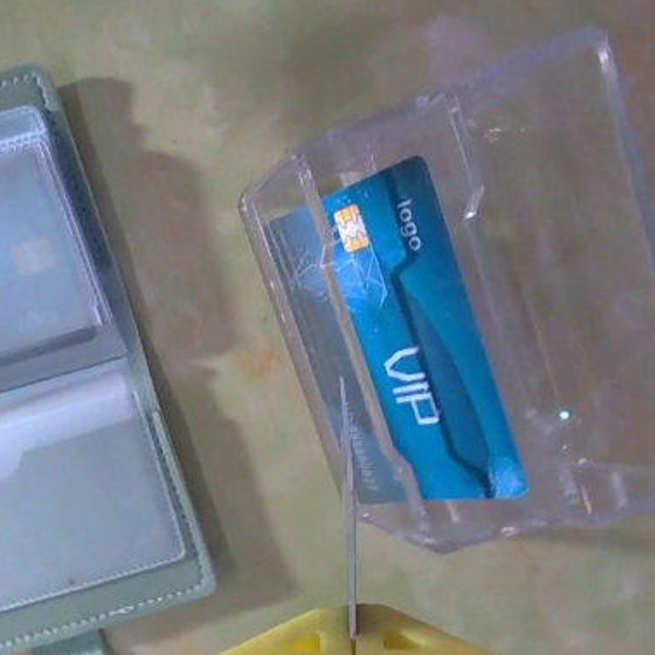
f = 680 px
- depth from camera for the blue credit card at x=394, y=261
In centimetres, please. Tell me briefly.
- Measured from the camera, the blue credit card at x=394, y=261 is 16 centimetres away.
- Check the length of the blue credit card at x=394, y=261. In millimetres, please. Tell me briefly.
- Measured along its longest side, the blue credit card at x=394, y=261 is about 83 millimetres.
